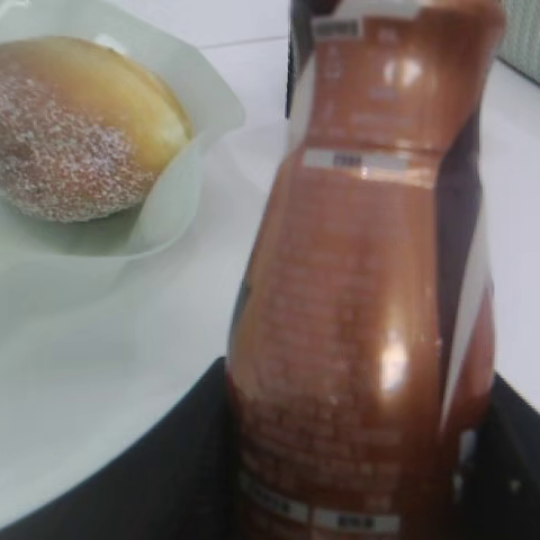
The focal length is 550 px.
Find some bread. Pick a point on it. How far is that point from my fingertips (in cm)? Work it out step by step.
Where the fingertips would meet: at (350, 397), depth ~ 12.0 cm
Bread: at (83, 128), depth ~ 18.2 cm
Forward = object depth - fingertip depth = 18.2 - 12.0 = 6.2 cm
Right of the fingertips ~ -8.6 cm
Down from the fingertips ~ -7.2 cm
Straight-line distance = sqrt(forward**2 + right**2 + down**2) = sqrt(6.2**2 + (-8.6)**2 + (-7.2)**2) = 12.8 cm
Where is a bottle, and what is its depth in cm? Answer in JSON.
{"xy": [360, 354], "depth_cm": 8.2}
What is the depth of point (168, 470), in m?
0.08
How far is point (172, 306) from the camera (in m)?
0.21
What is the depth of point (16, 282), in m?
0.20
